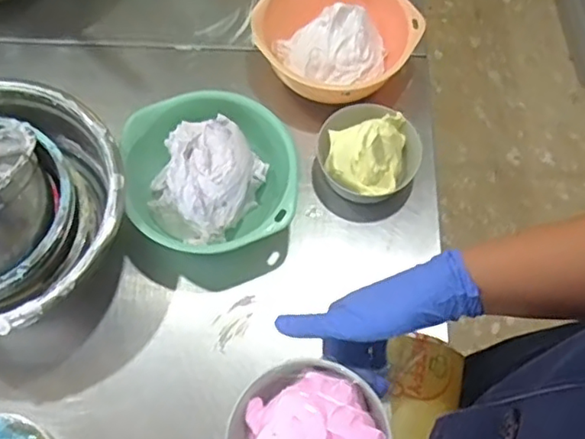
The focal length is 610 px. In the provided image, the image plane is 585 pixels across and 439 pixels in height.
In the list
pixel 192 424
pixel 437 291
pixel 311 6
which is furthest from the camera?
pixel 311 6

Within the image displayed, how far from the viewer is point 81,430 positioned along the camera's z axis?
60.5 centimetres

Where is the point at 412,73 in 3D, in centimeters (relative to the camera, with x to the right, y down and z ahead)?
(15.2, -18.4, 77.5)

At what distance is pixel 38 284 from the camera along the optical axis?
61.0 cm

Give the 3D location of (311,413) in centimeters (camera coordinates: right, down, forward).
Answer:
(1.4, 13.6, 43.0)

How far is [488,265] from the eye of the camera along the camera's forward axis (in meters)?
0.44

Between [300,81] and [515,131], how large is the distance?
3.479ft

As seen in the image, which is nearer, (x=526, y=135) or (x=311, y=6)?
(x=311, y=6)

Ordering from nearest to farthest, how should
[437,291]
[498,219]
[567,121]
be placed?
[437,291] → [498,219] → [567,121]

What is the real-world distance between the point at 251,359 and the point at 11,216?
0.28 m

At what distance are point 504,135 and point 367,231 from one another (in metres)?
1.02

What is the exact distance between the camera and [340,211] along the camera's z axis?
2.327 feet

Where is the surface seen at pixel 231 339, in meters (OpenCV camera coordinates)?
(-0.064, 0.128, 0.650)

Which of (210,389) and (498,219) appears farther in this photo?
(498,219)

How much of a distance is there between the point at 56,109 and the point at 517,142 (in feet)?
4.12

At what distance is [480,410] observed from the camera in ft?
1.08

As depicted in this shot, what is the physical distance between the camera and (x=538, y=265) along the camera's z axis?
0.43 m

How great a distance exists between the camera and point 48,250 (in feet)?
1.89

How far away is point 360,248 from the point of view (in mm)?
698

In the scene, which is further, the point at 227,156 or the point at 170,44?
the point at 170,44

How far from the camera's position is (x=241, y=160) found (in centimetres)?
65.1

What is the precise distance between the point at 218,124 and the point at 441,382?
342 mm

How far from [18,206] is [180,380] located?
0.761 ft
